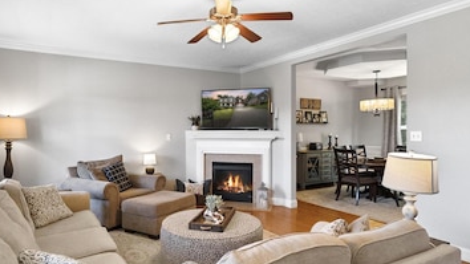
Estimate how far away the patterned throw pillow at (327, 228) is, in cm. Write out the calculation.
Edge pixels: (311, 227), (348, 227)
True size ≈ 21.2 cm
Apparent size = 348 - 311 = 37 px
Focal length ≈ 310 px
Depth = focal length · true size / apparent size = 310 · 21.2 / 37 = 177.6 cm
